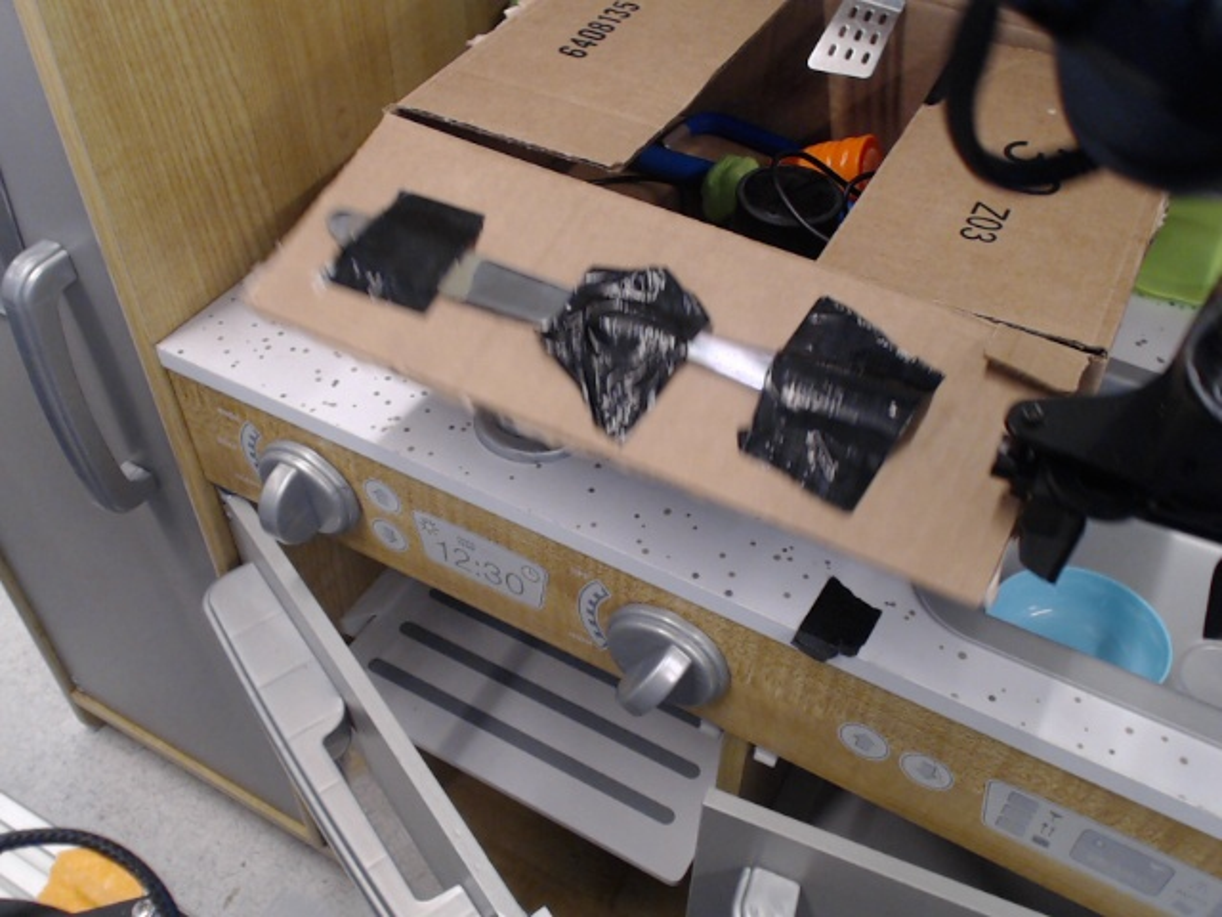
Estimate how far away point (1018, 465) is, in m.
0.331
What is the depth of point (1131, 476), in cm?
30.6
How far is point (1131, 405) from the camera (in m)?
0.317
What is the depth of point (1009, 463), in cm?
33.1
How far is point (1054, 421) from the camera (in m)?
0.316
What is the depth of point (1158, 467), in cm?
29.9
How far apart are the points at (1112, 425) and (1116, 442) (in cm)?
0.5
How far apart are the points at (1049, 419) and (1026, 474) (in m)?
0.021
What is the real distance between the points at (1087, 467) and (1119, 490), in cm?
1.1
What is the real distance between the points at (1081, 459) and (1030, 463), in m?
0.021
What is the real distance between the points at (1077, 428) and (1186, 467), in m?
0.031
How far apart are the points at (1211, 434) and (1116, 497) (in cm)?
4.9
